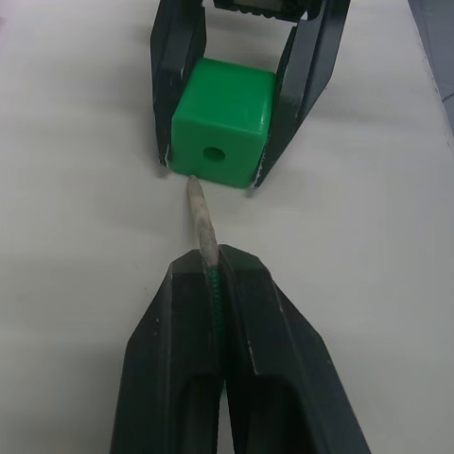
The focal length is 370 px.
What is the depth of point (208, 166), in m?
0.13
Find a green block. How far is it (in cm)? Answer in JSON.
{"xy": [221, 115], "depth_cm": 11.6}
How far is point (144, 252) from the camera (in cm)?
12.0
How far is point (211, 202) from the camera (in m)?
0.13
